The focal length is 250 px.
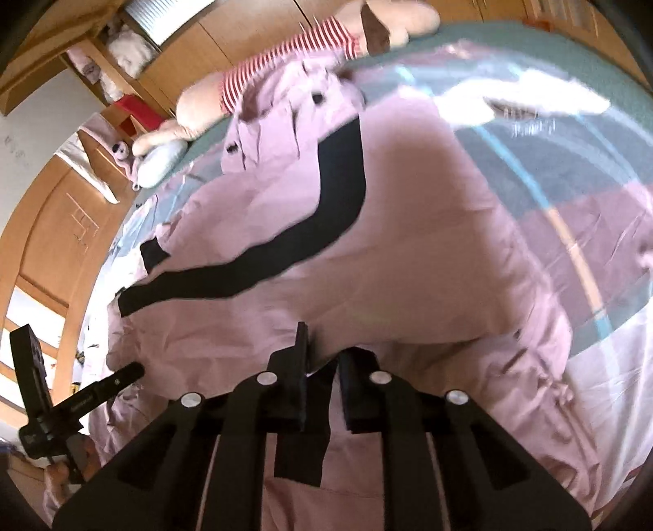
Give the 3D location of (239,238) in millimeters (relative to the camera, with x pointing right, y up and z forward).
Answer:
(-86, 29, 249)

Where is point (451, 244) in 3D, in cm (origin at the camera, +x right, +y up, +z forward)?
(8.1, 1.4, 14.4)

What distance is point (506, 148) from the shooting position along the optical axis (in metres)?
0.200

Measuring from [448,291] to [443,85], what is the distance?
37.7 cm

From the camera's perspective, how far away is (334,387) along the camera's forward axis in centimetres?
14.6

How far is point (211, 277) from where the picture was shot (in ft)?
0.751

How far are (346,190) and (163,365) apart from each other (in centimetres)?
22.9

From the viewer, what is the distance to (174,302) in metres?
0.218

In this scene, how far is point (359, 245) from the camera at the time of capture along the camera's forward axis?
17.6cm

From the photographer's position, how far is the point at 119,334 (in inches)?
8.77

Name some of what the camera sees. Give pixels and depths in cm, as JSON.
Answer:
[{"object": "red striped shirt", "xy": [272, 54], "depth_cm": 63.9}]

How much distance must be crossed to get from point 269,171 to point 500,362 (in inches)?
12.91

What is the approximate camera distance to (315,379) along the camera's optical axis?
0.153 m

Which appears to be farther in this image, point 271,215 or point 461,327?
point 271,215

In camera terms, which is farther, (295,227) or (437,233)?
(295,227)

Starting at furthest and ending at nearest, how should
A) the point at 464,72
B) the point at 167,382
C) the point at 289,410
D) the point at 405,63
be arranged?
the point at 405,63, the point at 464,72, the point at 167,382, the point at 289,410

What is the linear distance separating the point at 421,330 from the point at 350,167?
0.461ft

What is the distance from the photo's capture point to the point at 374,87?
1.266 feet
